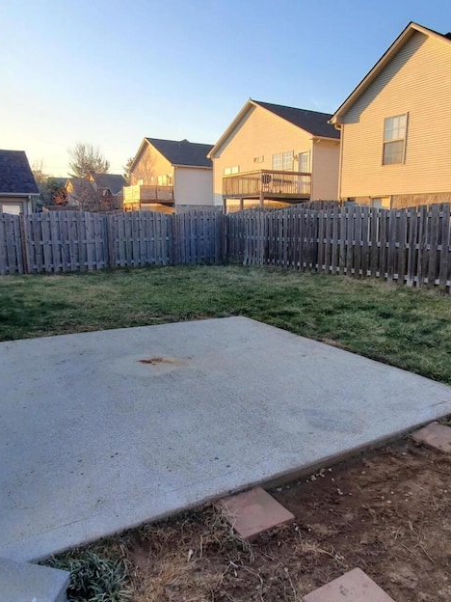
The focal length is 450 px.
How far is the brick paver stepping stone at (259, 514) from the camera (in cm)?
194.7
